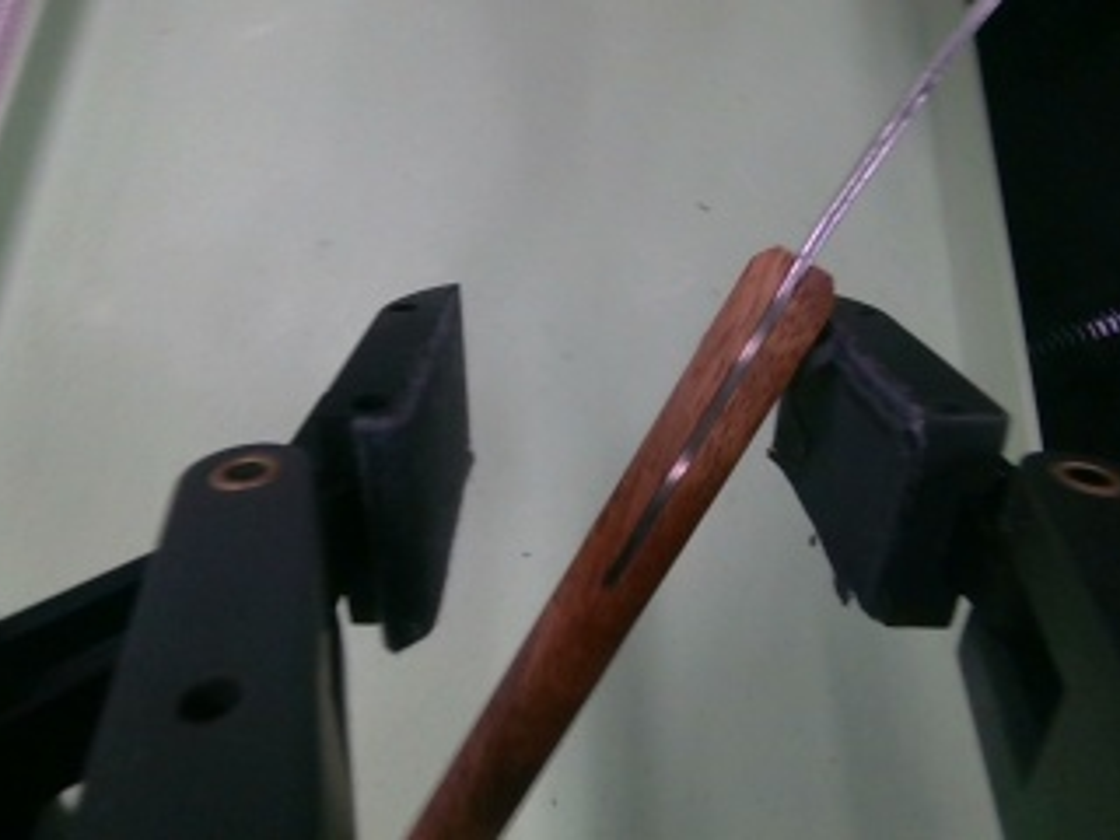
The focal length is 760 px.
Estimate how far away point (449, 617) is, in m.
0.17
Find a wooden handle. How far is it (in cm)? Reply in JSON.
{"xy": [596, 603], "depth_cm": 9.2}
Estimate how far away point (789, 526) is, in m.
0.18
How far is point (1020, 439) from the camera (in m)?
0.18
